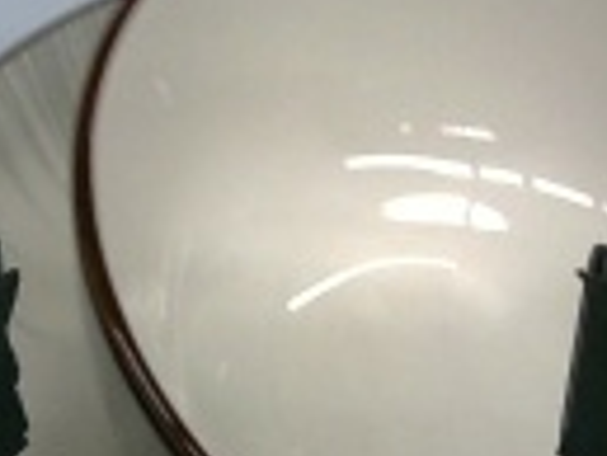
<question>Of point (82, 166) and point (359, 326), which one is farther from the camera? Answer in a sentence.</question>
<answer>I'd go with point (359, 326).</answer>
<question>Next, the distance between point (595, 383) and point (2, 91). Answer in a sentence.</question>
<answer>It comes to 0.103 m.</answer>
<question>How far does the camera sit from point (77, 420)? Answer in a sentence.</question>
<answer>That's 0.155 m.</answer>
